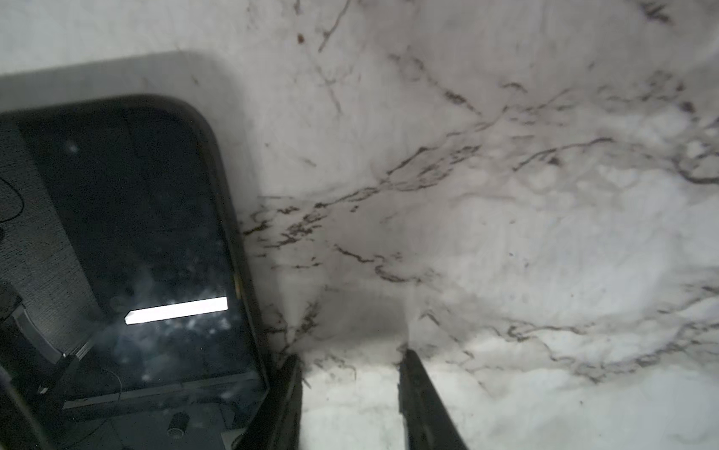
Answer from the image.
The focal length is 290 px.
Between point 221,3 and point 435,125, how far is it? Answer in inches. Tell me briefly. I'd say 2.3 inches.
Between point 173,261 and point 480,238, how far is it? Answer in inches. Tell me briefly. I'd say 3.4 inches.
Between point 388,44 and point 204,285, how far is it? Answer in inches. Tell me briefly. I'd say 2.9 inches.
Give me the range from the camera to point 435,125. Answer in inches. Tell me briefly. Looks like 3.0 inches.
